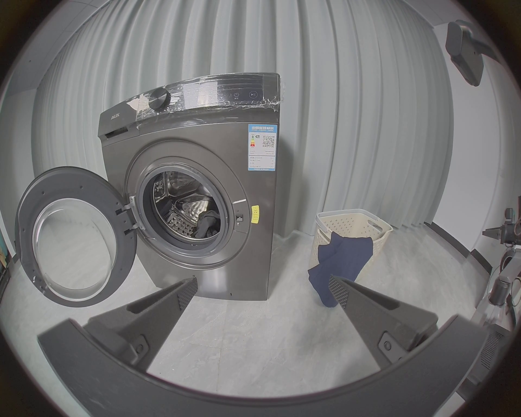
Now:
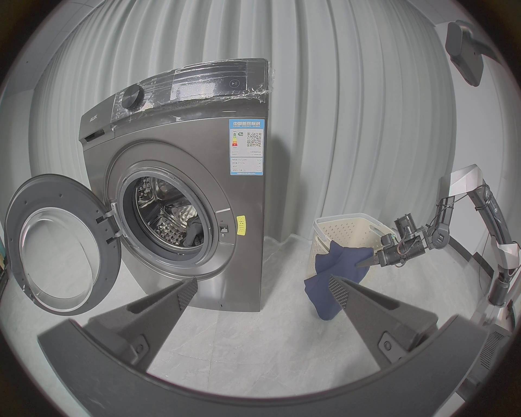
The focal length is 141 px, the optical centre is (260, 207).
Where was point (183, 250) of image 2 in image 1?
[196, 241]
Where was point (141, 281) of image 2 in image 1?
[151, 274]
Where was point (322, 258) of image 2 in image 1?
[324, 248]
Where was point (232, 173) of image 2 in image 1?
[249, 168]
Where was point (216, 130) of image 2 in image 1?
[237, 133]
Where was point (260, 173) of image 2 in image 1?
[273, 169]
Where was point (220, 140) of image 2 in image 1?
[240, 141]
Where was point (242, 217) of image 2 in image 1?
[257, 207]
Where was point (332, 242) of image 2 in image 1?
[333, 233]
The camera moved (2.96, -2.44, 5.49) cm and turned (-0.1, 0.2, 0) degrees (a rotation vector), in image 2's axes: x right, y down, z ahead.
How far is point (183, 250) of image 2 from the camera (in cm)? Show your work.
Match in image 1: (196, 241)
Lens distortion: too large to triangulate
Depth ≈ 46.6 cm
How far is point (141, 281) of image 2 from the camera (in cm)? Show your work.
Match in image 1: (151, 274)
Lens distortion: too large to triangulate
Depth ≈ 47.6 cm
